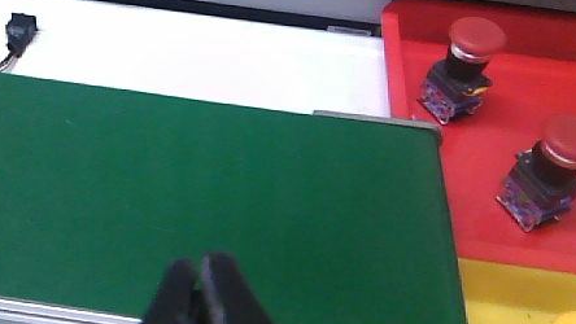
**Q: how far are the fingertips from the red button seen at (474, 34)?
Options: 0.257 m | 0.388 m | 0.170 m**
0.388 m

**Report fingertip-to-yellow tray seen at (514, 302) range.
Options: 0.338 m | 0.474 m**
0.338 m

